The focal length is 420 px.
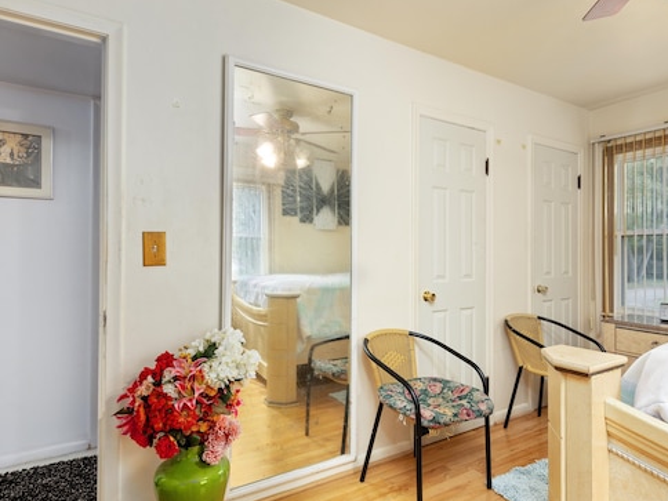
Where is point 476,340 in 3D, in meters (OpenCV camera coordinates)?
(1.02, 0.64, 2.93)

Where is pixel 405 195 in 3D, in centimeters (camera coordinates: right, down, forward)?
(45, -35, 262)

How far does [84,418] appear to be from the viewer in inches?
114

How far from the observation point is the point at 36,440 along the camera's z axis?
2.77m

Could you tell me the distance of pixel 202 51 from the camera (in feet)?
6.69

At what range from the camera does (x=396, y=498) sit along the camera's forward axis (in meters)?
2.14

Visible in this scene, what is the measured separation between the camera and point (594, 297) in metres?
3.50

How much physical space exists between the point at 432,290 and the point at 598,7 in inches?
67.7

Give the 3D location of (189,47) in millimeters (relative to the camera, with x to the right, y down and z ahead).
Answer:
(-666, -947, 2012)

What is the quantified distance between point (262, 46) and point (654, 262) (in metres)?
3.23

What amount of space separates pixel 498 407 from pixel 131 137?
9.57 ft

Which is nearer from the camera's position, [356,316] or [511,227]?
[356,316]

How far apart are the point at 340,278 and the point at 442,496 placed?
126 cm

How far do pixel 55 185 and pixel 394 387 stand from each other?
2488 millimetres

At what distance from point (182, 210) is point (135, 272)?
0.34 metres

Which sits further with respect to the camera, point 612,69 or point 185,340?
point 612,69

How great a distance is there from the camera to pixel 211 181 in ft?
6.78

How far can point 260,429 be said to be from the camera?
216 centimetres

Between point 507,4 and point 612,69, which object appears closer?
point 507,4

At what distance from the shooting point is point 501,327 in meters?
3.05

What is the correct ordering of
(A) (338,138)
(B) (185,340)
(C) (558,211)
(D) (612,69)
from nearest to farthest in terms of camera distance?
(B) (185,340) < (A) (338,138) < (D) (612,69) < (C) (558,211)

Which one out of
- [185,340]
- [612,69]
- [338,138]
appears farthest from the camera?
[612,69]

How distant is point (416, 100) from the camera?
105 inches
